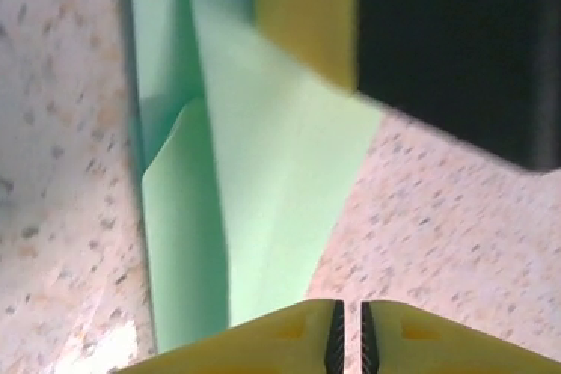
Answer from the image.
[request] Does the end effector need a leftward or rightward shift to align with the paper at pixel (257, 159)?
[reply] left
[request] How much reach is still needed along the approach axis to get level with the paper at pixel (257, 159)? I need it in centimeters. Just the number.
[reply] 5.9
